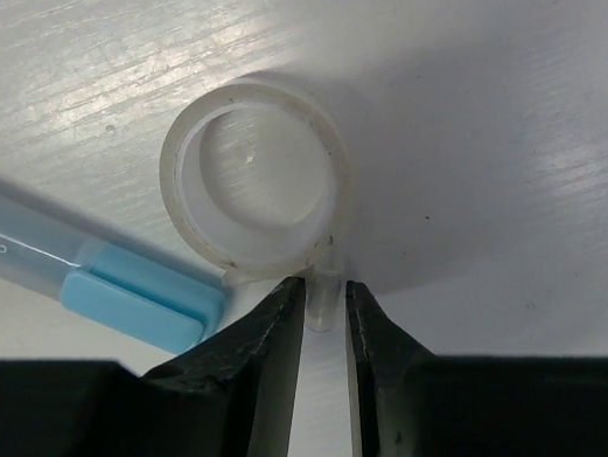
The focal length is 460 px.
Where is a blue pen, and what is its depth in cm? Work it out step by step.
Location: (105, 283)
Opposite edges: (70, 309), (99, 240)
Span in pixels = sqrt((99 - 70)^2 + (309 - 240)^2) = 75 px
Physical span ≈ 2.2 cm
Distance = focal length * physical span / span in pixels = 460 * 2.2 / 75 = 13.5 cm
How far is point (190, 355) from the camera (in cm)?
8.3
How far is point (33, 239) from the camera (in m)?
0.128
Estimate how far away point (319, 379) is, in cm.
16.8
